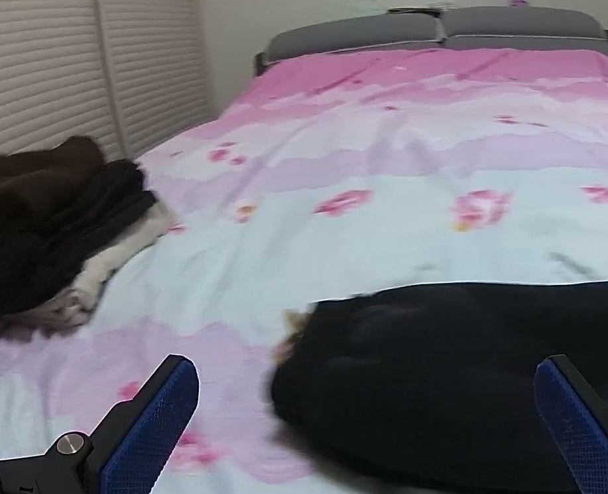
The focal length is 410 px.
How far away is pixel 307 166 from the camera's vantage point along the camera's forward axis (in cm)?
61.9

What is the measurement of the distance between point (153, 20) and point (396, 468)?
2.211 metres

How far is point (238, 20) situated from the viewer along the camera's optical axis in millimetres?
2153

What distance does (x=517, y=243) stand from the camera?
0.344 m

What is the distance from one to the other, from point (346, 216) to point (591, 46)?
6.213 feet

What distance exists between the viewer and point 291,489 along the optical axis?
0.645 feet

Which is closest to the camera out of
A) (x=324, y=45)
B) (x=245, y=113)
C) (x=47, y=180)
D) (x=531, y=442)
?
(x=531, y=442)

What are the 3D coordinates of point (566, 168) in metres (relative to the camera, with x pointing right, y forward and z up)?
(0.322, 0.421, 0.098)

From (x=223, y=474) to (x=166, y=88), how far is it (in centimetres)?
210.0

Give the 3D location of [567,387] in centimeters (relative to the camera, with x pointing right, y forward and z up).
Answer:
(6.4, 8.1, -3.6)

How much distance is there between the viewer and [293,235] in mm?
437

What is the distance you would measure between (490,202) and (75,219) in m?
0.469

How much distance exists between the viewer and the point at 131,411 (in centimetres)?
8.6

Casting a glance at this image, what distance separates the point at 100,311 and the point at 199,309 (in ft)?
0.456

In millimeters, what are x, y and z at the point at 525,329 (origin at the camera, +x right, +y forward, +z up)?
(134, 220, -52)

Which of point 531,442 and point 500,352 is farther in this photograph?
point 500,352

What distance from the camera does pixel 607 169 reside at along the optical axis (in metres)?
0.407

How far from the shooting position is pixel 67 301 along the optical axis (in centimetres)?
39.3

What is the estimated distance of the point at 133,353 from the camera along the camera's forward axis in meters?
0.324

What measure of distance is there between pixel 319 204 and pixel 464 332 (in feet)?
0.974

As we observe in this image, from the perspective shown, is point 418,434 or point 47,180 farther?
point 47,180

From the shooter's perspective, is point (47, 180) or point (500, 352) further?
point (47, 180)

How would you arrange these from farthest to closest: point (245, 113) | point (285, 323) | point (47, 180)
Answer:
point (245, 113), point (47, 180), point (285, 323)
